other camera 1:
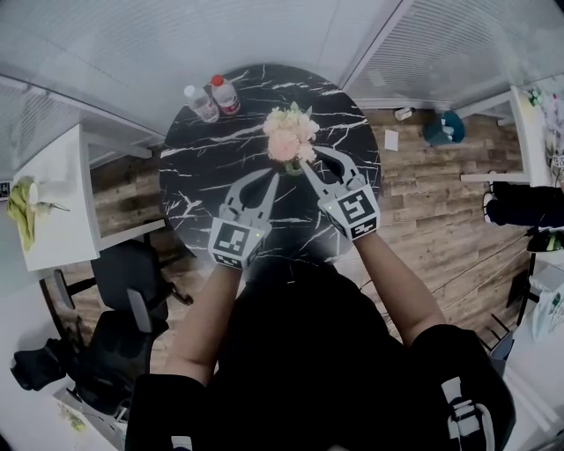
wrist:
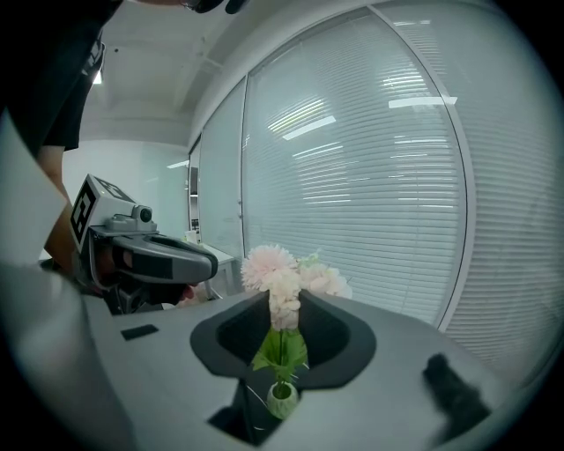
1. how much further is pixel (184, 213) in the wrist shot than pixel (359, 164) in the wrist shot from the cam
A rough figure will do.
The camera's distance to pixel (184, 213) in the wrist shot is greater than its distance to pixel (359, 164) in the wrist shot by 176 cm.
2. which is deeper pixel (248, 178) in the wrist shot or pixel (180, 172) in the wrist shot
Looking at pixel (248, 178) in the wrist shot and pixel (180, 172) in the wrist shot, the one further back is pixel (180, 172) in the wrist shot.
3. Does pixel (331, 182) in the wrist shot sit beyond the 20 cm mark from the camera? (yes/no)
yes
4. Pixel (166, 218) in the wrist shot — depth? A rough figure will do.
From where the picture was taken, pixel (166, 218) in the wrist shot is about 197 cm away.
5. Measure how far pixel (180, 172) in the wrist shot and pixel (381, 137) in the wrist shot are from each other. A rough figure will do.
Between pixel (180, 172) in the wrist shot and pixel (381, 137) in the wrist shot, the distance is 298 cm.
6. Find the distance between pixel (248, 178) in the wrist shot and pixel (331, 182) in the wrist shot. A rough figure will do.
Pixel (248, 178) in the wrist shot and pixel (331, 182) in the wrist shot are 56 cm apart.
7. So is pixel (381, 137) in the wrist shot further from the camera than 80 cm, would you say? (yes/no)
no
